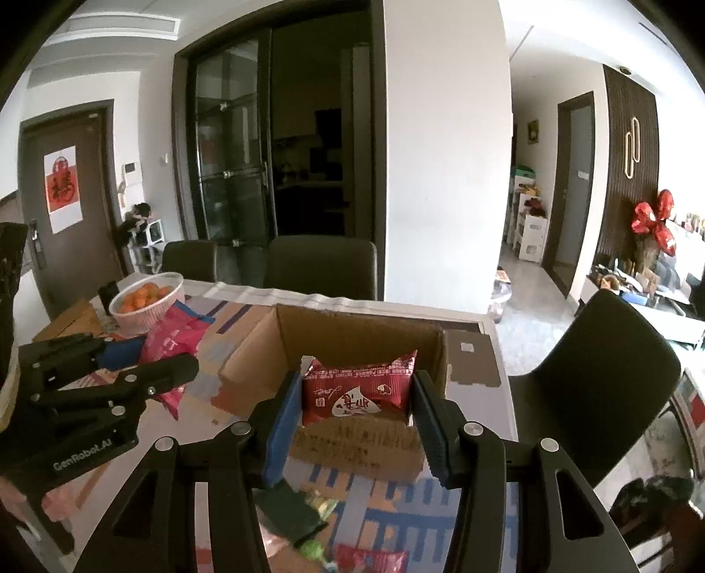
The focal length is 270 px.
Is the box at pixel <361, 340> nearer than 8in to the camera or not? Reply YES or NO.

NO

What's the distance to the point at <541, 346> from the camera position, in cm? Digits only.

158.9

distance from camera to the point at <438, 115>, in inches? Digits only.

39.1

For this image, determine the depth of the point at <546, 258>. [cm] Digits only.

279.4

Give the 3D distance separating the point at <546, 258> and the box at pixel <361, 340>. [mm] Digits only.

3464

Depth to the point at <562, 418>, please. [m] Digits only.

0.505

